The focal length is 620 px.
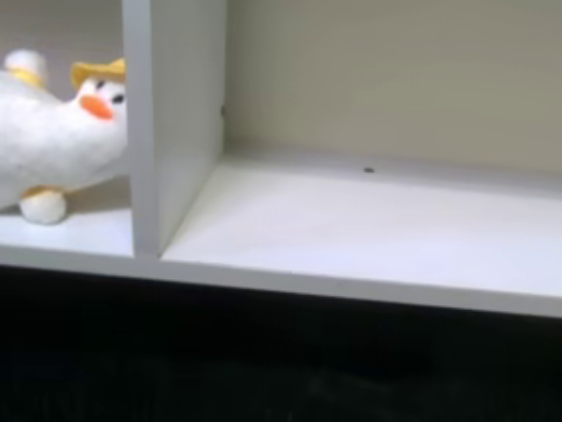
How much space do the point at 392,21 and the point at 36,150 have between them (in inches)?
9.78

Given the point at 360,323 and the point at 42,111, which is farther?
the point at 360,323

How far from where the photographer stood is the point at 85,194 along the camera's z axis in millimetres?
369

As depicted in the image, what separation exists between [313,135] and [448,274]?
194 mm

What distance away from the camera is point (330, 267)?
31.1 cm

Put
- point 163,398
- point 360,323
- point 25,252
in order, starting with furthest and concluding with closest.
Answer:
point 360,323, point 163,398, point 25,252

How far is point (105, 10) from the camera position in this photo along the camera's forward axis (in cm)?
42.2

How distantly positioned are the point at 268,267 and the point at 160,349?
13.3cm

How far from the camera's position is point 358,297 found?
0.307 m

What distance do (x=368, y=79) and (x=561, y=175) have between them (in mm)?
166

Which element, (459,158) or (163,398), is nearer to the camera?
(163,398)

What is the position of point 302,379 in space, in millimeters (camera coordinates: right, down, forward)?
(14, 105, 376)

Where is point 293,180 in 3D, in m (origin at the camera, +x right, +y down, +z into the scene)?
(0.009, -0.020, 0.418)

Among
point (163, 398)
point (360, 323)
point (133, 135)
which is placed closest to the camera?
point (133, 135)

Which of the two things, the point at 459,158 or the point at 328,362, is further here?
the point at 459,158

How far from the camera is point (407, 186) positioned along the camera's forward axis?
1.373 feet

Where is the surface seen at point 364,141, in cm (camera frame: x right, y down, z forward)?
(6.4, -5.2, 46.7)

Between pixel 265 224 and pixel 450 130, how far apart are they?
0.599 ft

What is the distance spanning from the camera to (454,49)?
0.432 m

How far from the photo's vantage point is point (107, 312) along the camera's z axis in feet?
1.444

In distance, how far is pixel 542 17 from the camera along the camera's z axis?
41.7 centimetres

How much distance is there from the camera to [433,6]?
0.423m

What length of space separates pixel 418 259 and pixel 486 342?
0.138 meters
